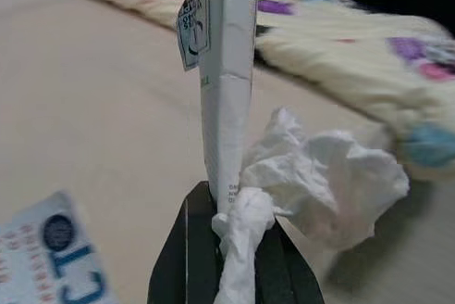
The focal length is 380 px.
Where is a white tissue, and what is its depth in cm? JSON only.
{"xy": [332, 185], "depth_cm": 8.7}
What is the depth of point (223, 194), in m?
0.084
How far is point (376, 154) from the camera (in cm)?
8.3
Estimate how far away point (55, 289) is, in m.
0.326
